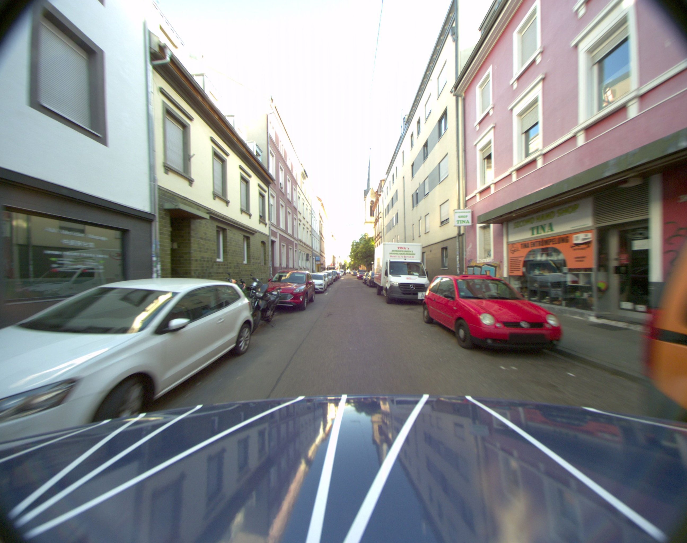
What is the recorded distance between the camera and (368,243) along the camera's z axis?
223 feet

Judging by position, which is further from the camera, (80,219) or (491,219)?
(491,219)

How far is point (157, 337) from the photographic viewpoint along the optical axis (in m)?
2.74

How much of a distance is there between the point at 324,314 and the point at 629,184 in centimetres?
865

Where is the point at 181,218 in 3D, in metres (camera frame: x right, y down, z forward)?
(-5.62, -1.90, 8.29)

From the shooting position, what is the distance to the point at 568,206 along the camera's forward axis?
259 inches

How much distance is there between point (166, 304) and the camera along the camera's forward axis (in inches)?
124

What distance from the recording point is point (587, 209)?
610cm

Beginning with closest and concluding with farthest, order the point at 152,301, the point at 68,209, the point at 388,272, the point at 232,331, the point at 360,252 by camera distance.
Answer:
1. the point at 152,301
2. the point at 232,331
3. the point at 68,209
4. the point at 388,272
5. the point at 360,252

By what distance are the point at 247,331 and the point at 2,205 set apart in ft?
14.6

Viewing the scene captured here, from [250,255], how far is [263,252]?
106 inches

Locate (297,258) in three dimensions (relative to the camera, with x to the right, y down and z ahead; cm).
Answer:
(-542, -172, 2739)

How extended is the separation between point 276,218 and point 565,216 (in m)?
17.7

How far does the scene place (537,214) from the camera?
760cm

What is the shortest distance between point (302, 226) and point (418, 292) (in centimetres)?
2263

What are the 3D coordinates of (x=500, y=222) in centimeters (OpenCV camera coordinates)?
(541, -179, 840)

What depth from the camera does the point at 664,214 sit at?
4620mm

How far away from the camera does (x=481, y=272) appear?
1113cm

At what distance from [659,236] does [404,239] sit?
72.2 feet

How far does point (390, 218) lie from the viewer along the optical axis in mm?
35344

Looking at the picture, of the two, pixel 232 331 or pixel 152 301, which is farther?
pixel 232 331

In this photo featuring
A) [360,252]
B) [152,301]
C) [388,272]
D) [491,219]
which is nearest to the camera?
[152,301]

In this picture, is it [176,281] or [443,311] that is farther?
[176,281]
